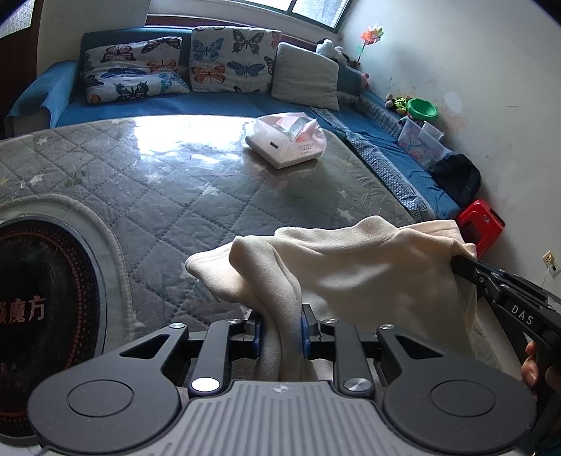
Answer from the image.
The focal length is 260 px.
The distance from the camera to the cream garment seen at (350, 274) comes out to 20 centimeters.
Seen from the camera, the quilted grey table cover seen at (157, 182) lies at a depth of 29 centimeters.
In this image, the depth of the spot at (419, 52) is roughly 159 centimeters.
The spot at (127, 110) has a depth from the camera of 96 centimeters.
